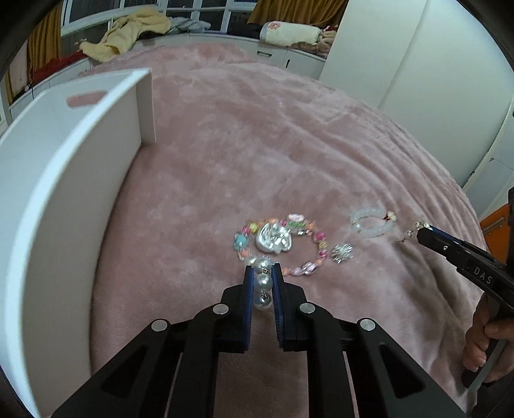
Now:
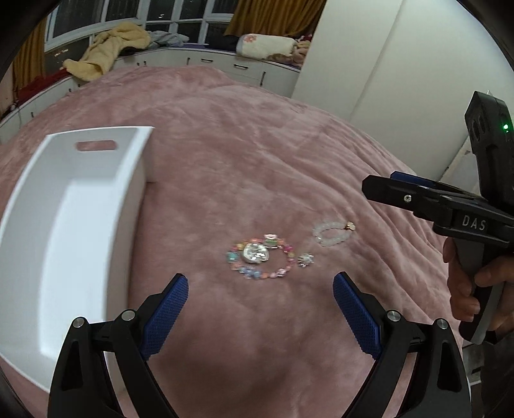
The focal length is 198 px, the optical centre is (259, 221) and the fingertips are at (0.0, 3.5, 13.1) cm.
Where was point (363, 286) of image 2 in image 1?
[408, 294]
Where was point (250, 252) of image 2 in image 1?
[267, 237]
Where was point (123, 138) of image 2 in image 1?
[114, 86]
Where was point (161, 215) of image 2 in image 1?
[152, 182]
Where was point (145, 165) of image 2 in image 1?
[141, 120]
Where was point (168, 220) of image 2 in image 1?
[160, 187]
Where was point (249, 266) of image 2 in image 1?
[264, 256]
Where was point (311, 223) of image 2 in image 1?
[347, 207]
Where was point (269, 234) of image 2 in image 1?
[294, 214]
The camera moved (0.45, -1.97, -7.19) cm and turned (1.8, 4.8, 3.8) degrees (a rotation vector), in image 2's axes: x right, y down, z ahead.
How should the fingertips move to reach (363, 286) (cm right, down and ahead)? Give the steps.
In image 1: (408, 294)
Lens distortion: too large to triangulate
Depth: about 24.0 cm
Right of the camera: about 14.6 cm
Down from the camera: about 9.2 cm
From the fingertips = (right, down, depth) - fingertips = (14.6, 9.2, 24.0) - (0.0, 3.5, 13.1) = (14.6, 5.7, 10.9) cm
Between the fingers? no
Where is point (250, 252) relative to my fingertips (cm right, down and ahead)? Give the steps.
In image 1: (267, 237)
Lens distortion: small
With the camera's turn undone = (267, 237) rotated by (-1.8, -4.8, -3.8) degrees = (252, 243)
Disparity in y = 243 - 252 = -9 px, too small to triangulate
Depth: about 24.5 cm
Right of the camera = (x - centre x) * depth / focal length = (250 - 259) * 24.5 / 198 = -1.1 cm
Down from the camera = (y - centre y) * depth / focal length = (252 - 221) * 24.5 / 198 = 3.8 cm
From the fingertips = (right, down, depth) - fingertips = (-1.1, 3.8, 24.5) - (0.0, 3.5, 13.1) = (-1.1, 0.3, 11.4) cm
Between the fingers? no
